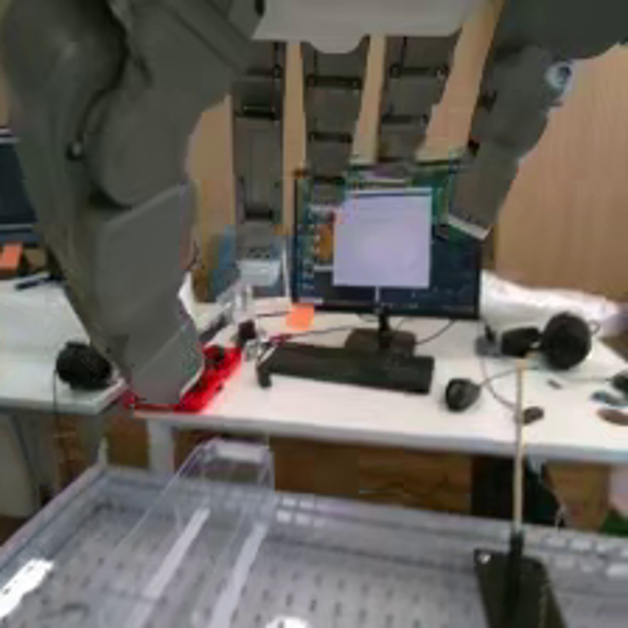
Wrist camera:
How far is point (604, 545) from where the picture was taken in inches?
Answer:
16.8 inches
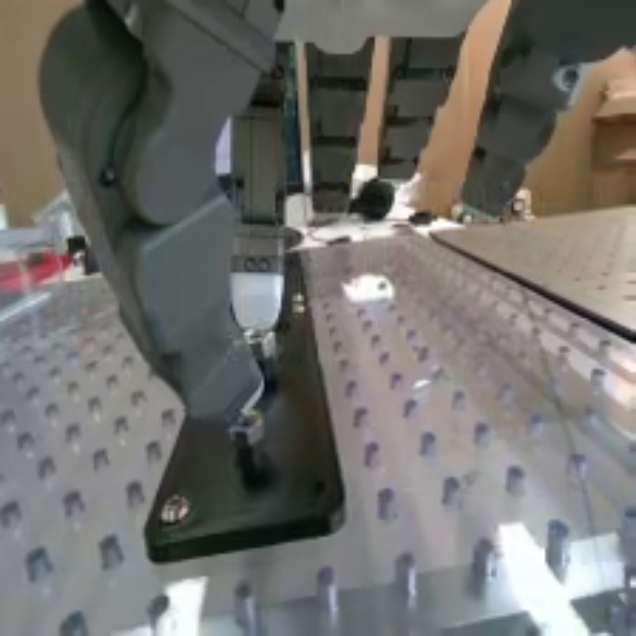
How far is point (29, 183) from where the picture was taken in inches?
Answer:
101.7 inches
